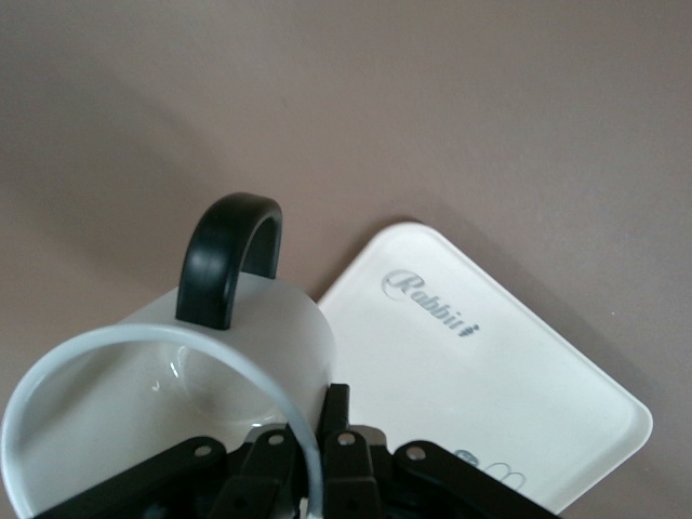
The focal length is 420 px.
(1) Checking: how far is the cup at (173, 400) from my camera right now?
Solution: about 188 millimeters
(2) Would the surface at (644, 456) be farther from the viewpoint than the surface at (181, 193)?
Solution: yes
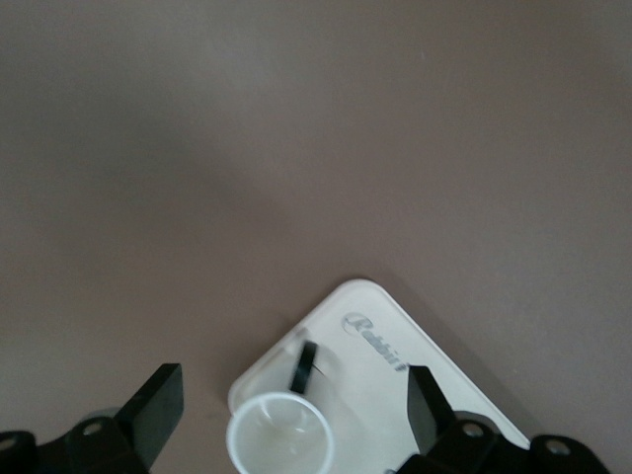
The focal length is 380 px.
(3) Checking: how far is the cup at (279, 435) from my camera right now?
Solution: about 404 millimeters
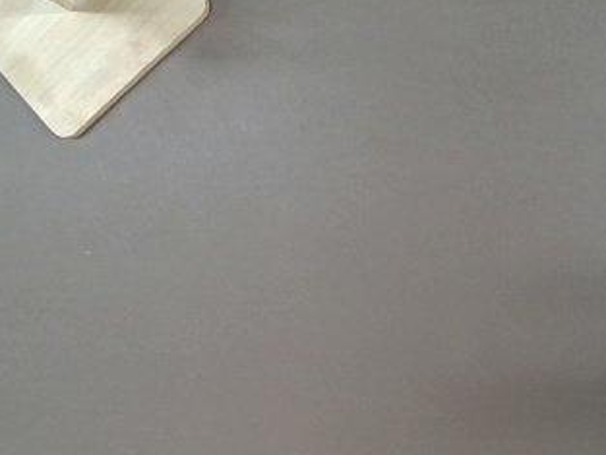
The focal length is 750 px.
(4) Checking: how far is the surface at (593, 88) from my camera right now?
Solution: about 577 millimeters
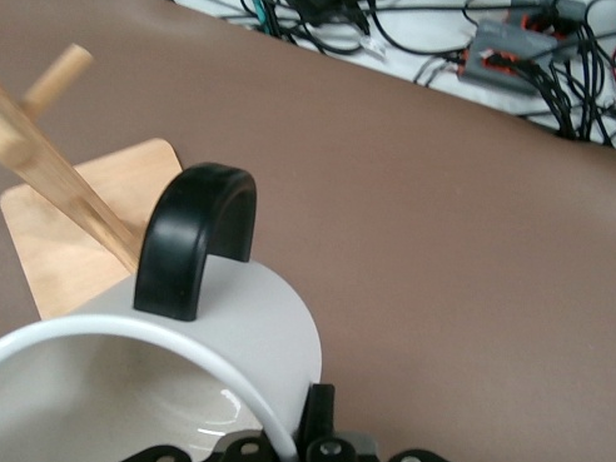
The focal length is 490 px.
(5) Checking: how far is the cup at (225, 327) from my camera right now?
Solution: about 130 millimeters
